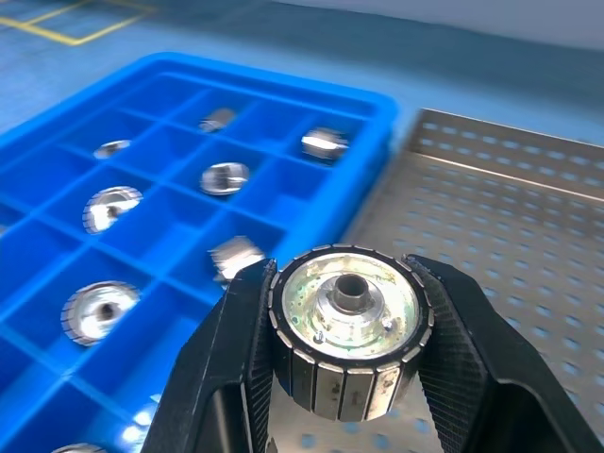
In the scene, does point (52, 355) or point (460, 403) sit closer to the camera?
point (460, 403)

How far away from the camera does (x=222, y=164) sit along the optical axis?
27.8 centimetres

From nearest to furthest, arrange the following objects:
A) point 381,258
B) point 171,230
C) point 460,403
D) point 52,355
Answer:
1. point 460,403
2. point 381,258
3. point 52,355
4. point 171,230

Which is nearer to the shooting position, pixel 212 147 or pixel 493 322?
pixel 493 322

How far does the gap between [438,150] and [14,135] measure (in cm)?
32.0

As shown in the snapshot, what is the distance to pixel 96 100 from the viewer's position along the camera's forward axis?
0.30m

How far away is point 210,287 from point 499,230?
20.5 cm

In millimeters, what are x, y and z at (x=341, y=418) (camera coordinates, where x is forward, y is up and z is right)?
(76, -39, 9)

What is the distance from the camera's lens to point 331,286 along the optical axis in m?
0.08

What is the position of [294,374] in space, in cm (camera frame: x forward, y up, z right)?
(7.3, -2.9, 0.0)

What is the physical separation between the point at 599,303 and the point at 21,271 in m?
0.36

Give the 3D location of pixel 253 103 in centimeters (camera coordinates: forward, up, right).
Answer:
(30.7, 10.1, -3.5)

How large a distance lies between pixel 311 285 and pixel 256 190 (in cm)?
18.4

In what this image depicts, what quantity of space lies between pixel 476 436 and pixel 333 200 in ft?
0.56

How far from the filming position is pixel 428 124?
1.000 ft

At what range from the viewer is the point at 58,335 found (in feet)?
0.70

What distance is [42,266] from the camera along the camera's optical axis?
24.5 centimetres

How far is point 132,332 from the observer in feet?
0.64

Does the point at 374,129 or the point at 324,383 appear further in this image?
the point at 374,129

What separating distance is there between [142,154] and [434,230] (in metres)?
0.23

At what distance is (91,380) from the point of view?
0.18 m

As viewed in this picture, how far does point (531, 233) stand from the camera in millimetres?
263

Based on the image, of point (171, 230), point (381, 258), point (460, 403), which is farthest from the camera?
point (171, 230)
